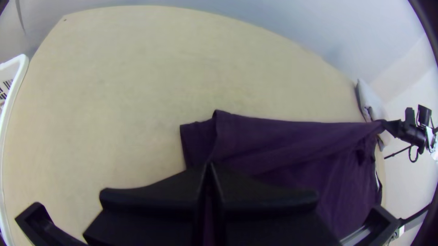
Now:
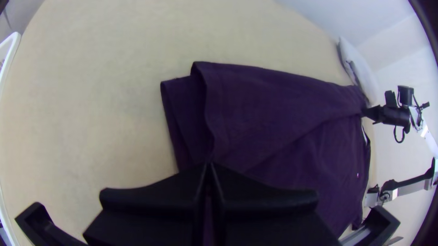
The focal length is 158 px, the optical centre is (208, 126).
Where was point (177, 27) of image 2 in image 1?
[206, 93]
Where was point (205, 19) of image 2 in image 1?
[237, 81]
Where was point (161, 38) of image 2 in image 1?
[188, 111]
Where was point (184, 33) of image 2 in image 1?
[213, 104]
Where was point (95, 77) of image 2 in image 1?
[111, 155]
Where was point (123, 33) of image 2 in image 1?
[143, 98]
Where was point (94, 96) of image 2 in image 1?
[113, 179]
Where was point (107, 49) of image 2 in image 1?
[125, 119]
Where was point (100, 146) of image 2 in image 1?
hidden
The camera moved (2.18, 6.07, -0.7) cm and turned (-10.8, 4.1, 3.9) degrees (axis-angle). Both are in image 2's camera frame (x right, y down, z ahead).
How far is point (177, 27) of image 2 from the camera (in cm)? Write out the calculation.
Same point in image 1: (206, 93)
Lens distortion: too large to triangulate
Estimated depth ≈ 17.4 cm
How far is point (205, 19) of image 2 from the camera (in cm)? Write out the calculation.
Same point in image 1: (237, 81)
Lens distortion: too large to triangulate
Estimated depth ≈ 19.3 cm
